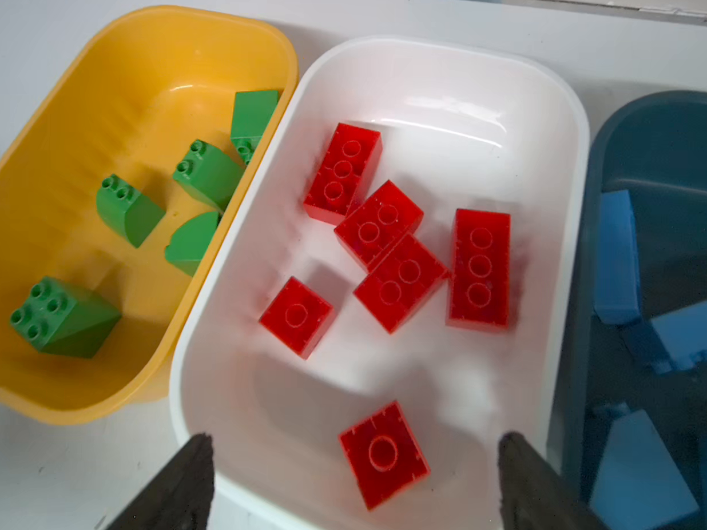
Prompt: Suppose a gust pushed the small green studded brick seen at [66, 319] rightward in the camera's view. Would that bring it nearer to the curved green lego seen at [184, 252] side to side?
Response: Yes.

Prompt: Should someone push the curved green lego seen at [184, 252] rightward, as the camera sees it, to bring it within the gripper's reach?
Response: Yes.

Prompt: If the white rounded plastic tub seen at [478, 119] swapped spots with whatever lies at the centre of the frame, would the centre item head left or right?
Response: Right.

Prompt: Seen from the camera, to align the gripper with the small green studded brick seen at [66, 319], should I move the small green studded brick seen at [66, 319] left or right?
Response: Right.

